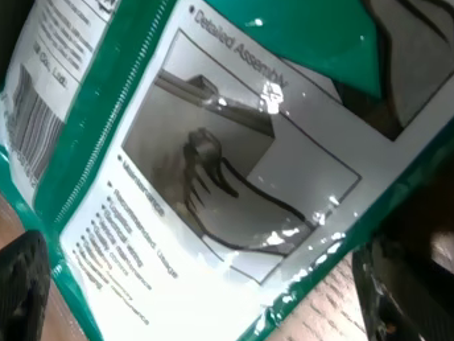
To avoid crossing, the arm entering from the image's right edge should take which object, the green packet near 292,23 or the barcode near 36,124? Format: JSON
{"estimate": "the green packet"}
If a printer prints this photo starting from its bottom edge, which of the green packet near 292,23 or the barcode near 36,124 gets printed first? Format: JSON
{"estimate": "the barcode"}
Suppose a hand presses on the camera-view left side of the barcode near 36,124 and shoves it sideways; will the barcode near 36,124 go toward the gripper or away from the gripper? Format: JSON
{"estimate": "toward the gripper"}
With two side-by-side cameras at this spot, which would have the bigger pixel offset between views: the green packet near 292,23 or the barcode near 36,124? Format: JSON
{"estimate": "the green packet"}
